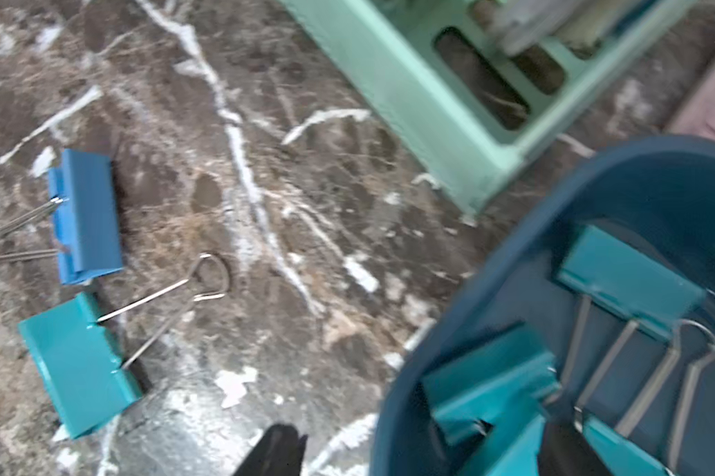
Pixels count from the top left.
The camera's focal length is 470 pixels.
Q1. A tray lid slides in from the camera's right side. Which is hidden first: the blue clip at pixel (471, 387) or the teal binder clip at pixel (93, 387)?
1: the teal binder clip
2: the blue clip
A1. 2

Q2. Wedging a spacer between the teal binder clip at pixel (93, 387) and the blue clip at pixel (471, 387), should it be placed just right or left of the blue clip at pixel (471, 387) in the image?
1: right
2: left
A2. 2

